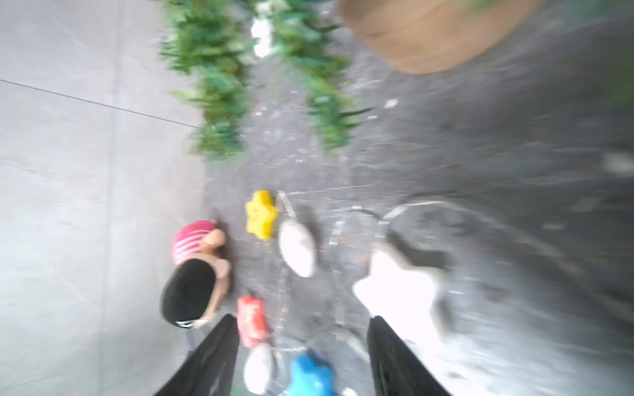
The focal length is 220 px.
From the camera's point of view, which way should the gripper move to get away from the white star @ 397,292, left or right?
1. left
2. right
1
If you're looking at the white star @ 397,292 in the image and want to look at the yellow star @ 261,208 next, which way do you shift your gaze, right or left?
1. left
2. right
1
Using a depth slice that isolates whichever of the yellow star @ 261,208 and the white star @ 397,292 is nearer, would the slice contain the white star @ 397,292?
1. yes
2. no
1
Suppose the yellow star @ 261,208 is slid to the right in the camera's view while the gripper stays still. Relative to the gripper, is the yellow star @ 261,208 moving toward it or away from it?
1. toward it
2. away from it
1
